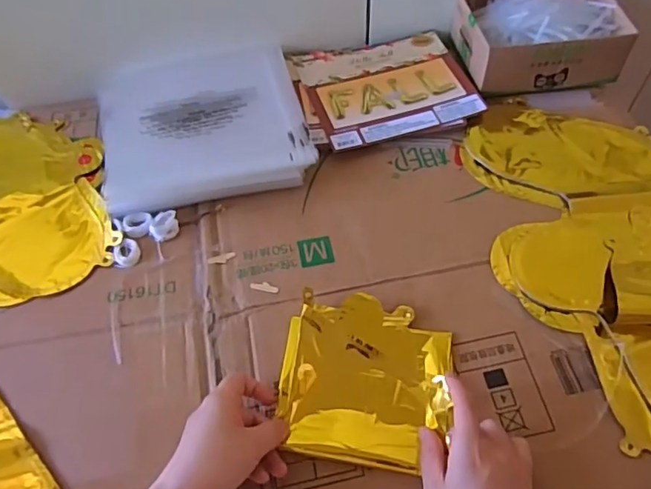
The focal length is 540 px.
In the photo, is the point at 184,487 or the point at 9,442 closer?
the point at 184,487

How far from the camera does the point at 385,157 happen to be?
24.08 inches

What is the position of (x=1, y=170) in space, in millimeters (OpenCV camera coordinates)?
(-353, -80, 604)

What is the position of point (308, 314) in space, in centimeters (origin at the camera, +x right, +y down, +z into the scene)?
(-1.5, 6.2, 48.6)

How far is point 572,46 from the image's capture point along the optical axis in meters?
0.62

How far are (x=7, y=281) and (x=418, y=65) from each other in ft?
1.71

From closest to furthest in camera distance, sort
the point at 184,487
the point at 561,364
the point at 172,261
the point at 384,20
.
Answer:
the point at 184,487, the point at 561,364, the point at 172,261, the point at 384,20

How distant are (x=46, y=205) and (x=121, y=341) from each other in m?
0.19

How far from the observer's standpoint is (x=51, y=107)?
68.1 centimetres

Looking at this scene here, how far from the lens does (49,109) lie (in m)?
0.68

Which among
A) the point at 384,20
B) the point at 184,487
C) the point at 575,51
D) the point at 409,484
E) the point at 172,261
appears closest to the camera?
the point at 184,487

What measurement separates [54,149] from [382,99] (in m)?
0.38

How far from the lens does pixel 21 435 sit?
1.499 ft

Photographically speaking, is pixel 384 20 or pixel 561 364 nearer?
pixel 561 364

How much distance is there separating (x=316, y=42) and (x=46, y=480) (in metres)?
0.57

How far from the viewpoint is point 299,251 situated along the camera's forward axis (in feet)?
1.79

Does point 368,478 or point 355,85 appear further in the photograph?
point 355,85

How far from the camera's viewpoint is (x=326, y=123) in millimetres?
629

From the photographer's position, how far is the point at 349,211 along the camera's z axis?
22.49 inches

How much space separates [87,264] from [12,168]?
0.16 metres

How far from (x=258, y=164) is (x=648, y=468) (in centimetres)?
45.5

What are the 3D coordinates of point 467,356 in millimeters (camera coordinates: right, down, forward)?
(128, 101, 482)

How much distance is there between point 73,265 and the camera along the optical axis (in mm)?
540
